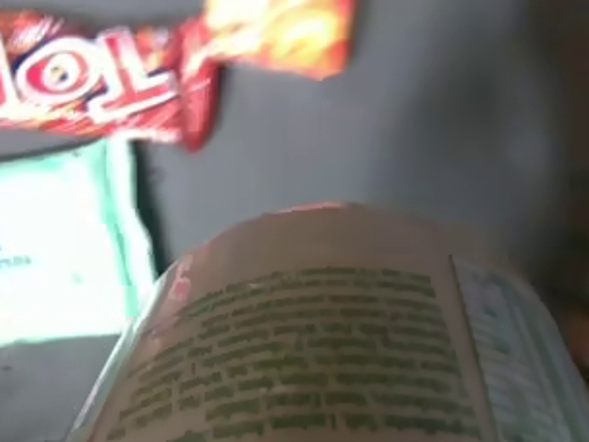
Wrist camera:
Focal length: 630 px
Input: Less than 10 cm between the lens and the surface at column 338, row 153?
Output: No.
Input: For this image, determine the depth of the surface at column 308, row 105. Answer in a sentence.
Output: The distance between the camera and the surface at column 308, row 105 comes out to 28.5 cm.
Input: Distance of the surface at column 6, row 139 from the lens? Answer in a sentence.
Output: Along the camera's viewing axis, the surface at column 6, row 139 is 27.5 cm out.
